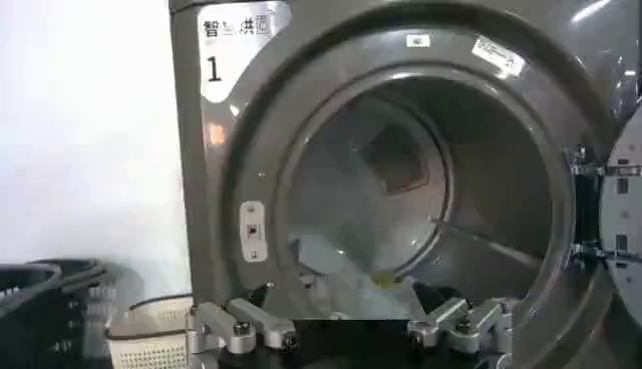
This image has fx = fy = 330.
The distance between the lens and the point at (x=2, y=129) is 36 cm.
